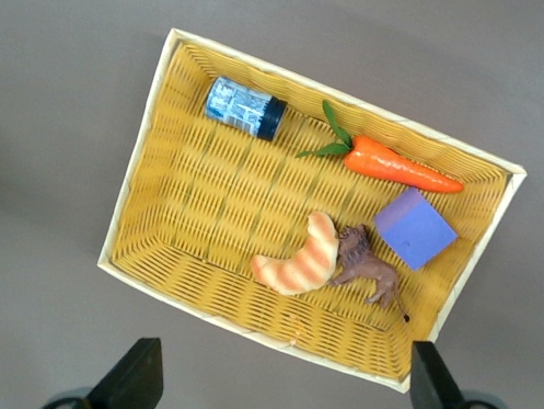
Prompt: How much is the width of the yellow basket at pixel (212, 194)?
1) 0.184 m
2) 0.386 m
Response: 2) 0.386 m

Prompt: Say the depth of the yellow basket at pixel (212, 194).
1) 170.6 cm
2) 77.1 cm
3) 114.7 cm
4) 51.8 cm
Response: 4) 51.8 cm

